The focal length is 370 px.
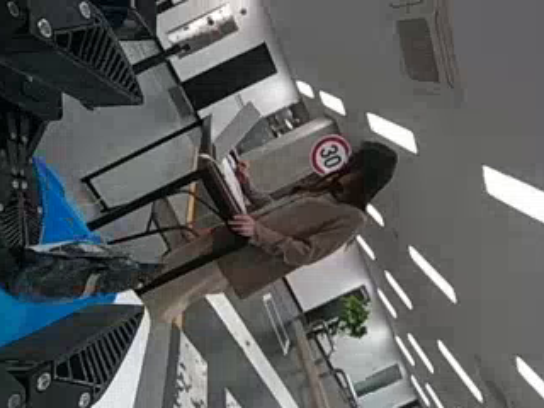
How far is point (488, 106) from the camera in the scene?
2.651m

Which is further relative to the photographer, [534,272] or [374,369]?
[374,369]

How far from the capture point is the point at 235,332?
4086mm

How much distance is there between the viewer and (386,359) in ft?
31.889

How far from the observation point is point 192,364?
271.0cm

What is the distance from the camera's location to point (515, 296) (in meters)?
3.516

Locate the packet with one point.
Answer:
[80, 276]

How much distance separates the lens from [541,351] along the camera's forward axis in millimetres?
3481

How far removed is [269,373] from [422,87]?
365.7 cm

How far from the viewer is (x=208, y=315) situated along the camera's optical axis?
11.715 feet

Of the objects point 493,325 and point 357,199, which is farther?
point 493,325

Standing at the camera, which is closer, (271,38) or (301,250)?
(301,250)

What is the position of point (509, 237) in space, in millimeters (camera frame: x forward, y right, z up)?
(3199, 2083, -291)

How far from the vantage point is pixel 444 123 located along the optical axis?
3389 mm

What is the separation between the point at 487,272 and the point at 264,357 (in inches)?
110.77

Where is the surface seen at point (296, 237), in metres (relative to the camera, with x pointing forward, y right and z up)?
(1.449, 0.097, -0.130)

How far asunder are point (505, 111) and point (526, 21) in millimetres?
639

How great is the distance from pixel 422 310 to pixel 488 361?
1800 mm
